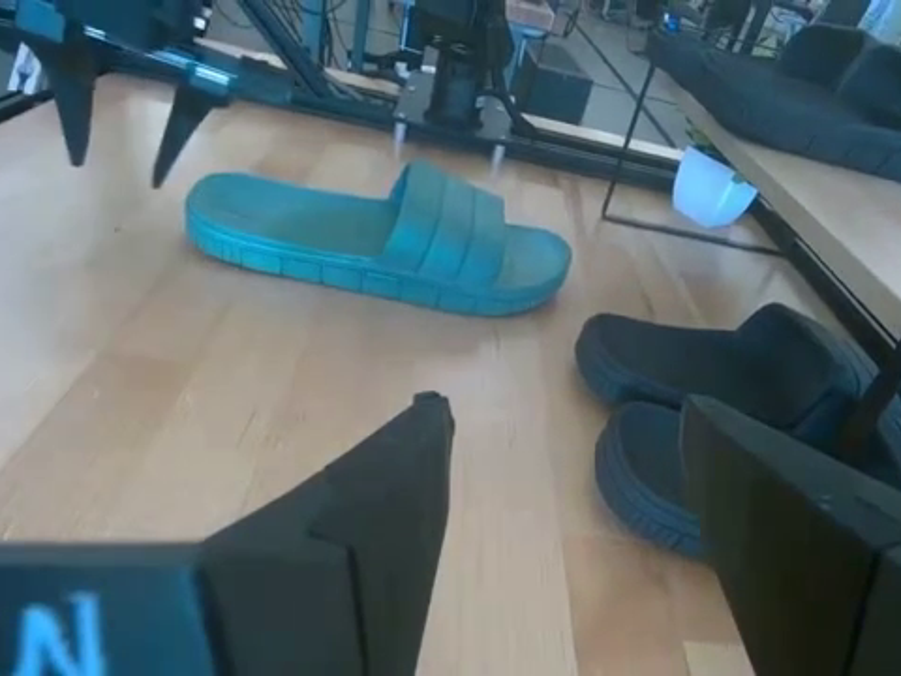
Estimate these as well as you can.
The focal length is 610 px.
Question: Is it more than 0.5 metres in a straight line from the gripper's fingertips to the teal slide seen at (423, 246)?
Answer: No.

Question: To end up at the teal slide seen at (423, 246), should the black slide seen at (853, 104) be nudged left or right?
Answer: Left.

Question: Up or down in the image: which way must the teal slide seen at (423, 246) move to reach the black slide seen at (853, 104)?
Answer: Up.

